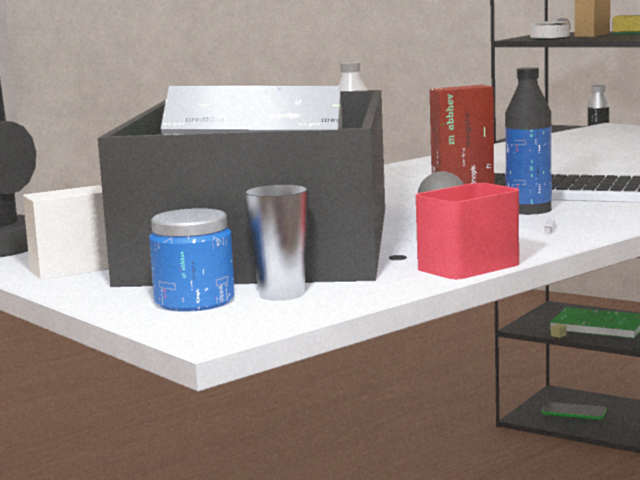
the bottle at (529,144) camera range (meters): 1.64
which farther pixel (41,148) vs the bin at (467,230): pixel (41,148)
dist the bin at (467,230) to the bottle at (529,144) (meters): 0.35
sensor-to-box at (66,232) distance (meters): 1.43
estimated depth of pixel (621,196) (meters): 1.72
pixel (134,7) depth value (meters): 4.80
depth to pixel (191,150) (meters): 1.34
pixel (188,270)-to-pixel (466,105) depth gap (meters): 0.43
